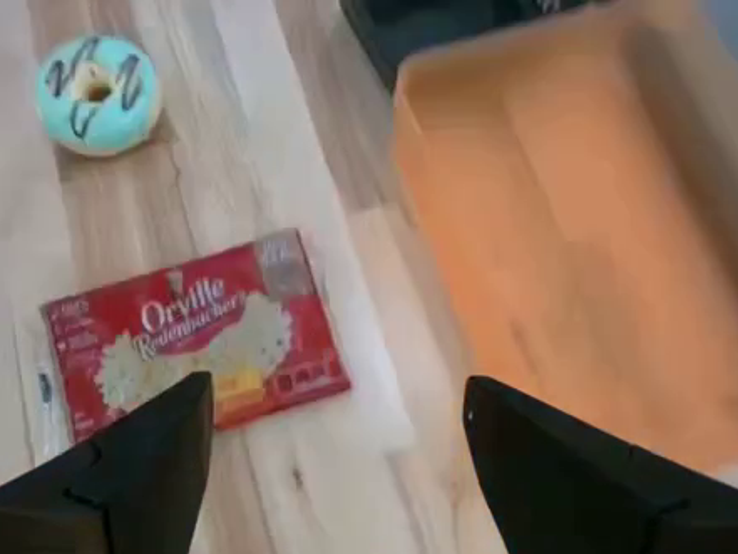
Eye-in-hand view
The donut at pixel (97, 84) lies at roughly 35.2 cm from the camera.
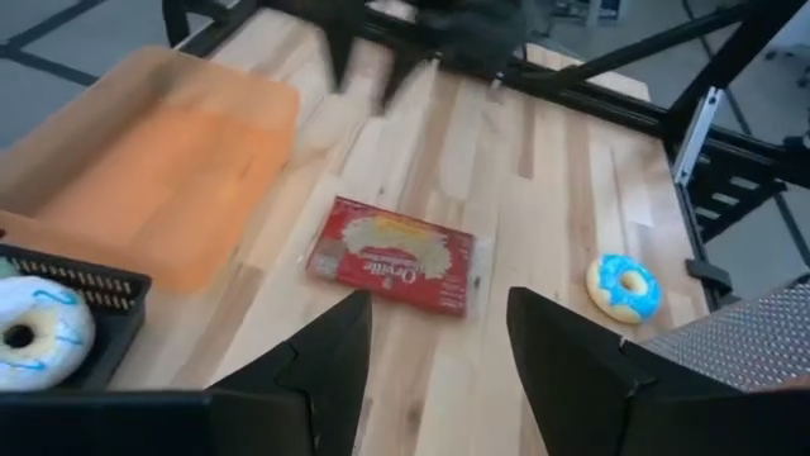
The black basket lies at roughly 32.1 cm from the camera.
